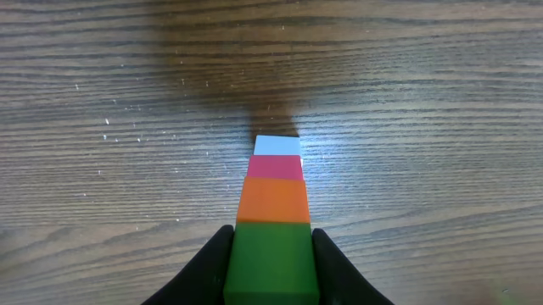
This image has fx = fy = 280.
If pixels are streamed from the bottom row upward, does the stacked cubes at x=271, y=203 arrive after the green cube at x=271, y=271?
yes
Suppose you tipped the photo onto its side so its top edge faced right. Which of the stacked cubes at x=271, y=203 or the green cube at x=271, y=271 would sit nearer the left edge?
the green cube
